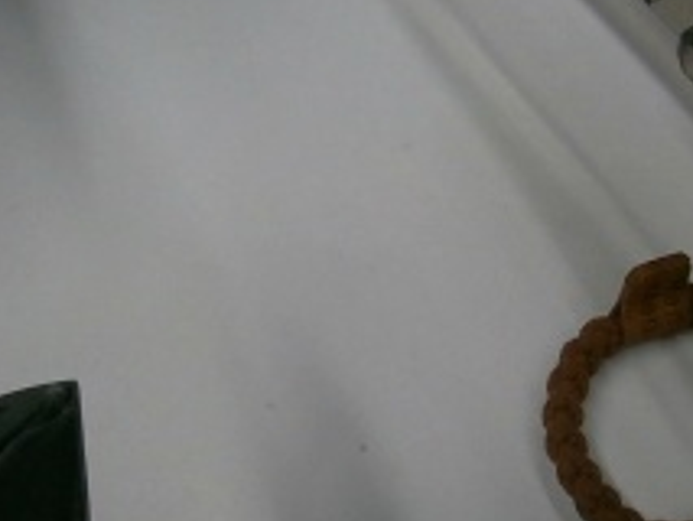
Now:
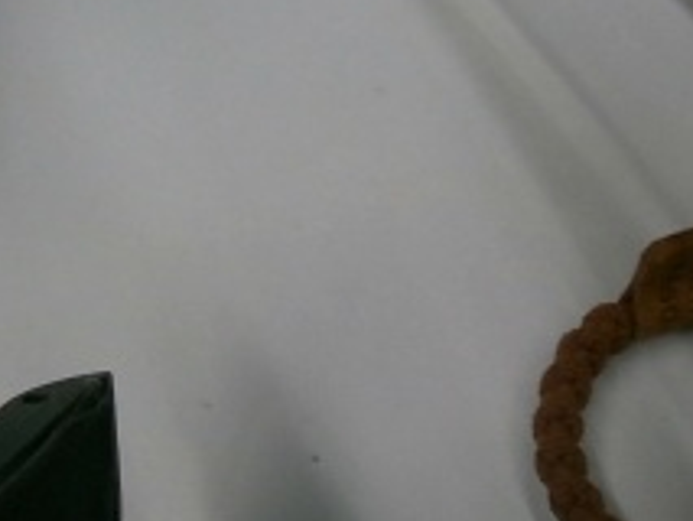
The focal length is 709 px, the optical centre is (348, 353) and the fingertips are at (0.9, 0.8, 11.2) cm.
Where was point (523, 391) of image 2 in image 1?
[533, 388]
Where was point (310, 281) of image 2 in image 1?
[353, 301]
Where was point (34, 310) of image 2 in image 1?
[117, 328]
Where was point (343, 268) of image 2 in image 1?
[380, 290]
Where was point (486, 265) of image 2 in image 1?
[499, 287]
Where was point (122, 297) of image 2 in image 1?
[193, 316]
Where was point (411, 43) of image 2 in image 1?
[431, 106]
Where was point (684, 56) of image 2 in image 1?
[655, 121]
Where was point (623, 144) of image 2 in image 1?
[607, 190]
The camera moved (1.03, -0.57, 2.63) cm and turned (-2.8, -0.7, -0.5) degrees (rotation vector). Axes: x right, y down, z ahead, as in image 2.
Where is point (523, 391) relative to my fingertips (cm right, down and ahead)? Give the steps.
In image 1: (533, 388)
Lens distortion: small
Without the rotation = (533, 388) rotated by (2.8, 0.7, 0.5) degrees = (542, 355)
Disparity in y = 355 - 391 = -36 px
Pixels from centre = 355 - 353 = 2 px
Depth = (focal length * move down - pixels from centre * move ahead) / disparity = (709 * (-0.57) - 2 * 2.63) / (-36) = (-404.13 - 5.26) / (-36) = -409.39 / (-36) = 11.4 cm
Right of the camera = (x - centre x) * depth / focal length = (523 - 348) * 11.4 / 709 = 2.8 cm
Down from the camera = (y - centre y) * depth / focal length = (391 - 353) * 11.4 / 709 = 0.6 cm
Offset = (right, down, depth) - fingertips = (2.8, 0.6, 11.4) - (0.9, 0.8, 11.2) = (1.9, -0.2, 0.2) cm
Is that point where the fingertips would close? yes
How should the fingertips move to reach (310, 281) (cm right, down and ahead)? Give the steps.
In image 1: (353, 301)
Lens distortion: small
Without the rotation = (353, 301) rotated by (2.8, 0.7, 0.5) degrees = (362, 266)
Disparity in x = 362 - 310 = 52 px
Pixels from centre = 362 - 348 = 14 px
Depth = (focal length * move right - pixels from centre * move ahead) / disparity = (709 * 1.03 - 14 * 2.63) / 52 = (730.27 - 36.82) / 52 = 693.45 / 52 = 13.3 cm
Right of the camera = (x - centre x) * depth / focal length = (310 - 348) * 13.3 / 709 = -0.7 cm
Down from the camera = (y - centre y) * depth / focal length = (281 - 353) * 13.3 / 709 = -1.4 cm
Offset = (right, down, depth) - fingertips = (-0.7, -1.4, 13.3) - (0.9, 0.8, 11.2) = (-1.6, -2.2, 2.1) cm
Is that point where the fingertips would close? no
